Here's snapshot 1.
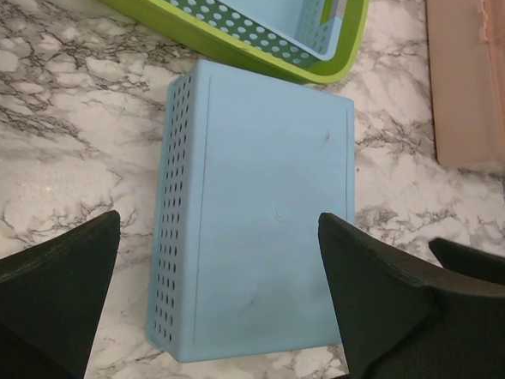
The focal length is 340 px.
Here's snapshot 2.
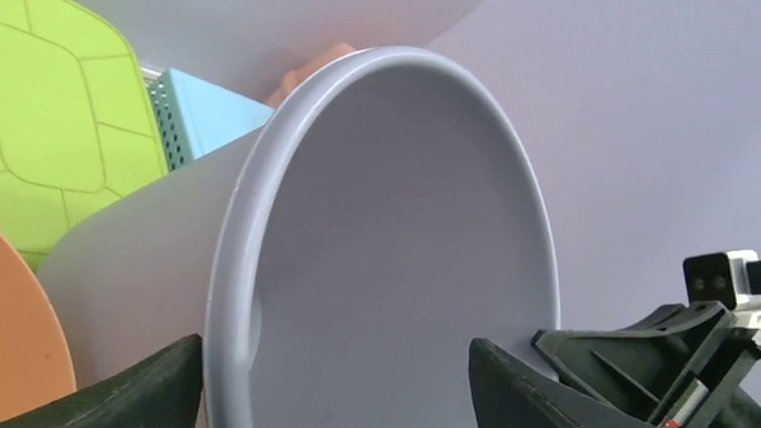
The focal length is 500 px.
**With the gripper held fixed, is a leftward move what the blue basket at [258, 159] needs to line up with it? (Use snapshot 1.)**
yes

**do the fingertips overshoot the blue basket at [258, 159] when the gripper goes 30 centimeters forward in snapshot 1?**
yes

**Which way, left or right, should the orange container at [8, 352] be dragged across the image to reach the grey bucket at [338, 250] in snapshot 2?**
right

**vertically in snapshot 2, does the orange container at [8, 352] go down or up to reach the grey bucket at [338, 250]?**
up

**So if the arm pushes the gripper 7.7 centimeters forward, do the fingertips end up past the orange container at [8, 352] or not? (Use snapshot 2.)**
yes

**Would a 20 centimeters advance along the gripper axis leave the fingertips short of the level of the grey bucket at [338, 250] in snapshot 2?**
no

